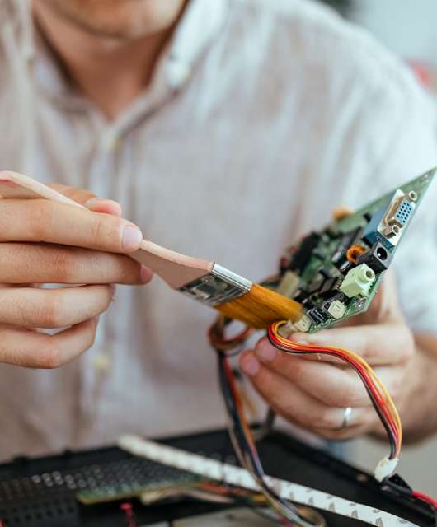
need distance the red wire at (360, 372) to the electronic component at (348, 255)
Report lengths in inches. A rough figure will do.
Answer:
About 3 in
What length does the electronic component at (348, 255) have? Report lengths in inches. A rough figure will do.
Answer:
About 5 in
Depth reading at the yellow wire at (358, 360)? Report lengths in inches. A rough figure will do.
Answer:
About 23 in
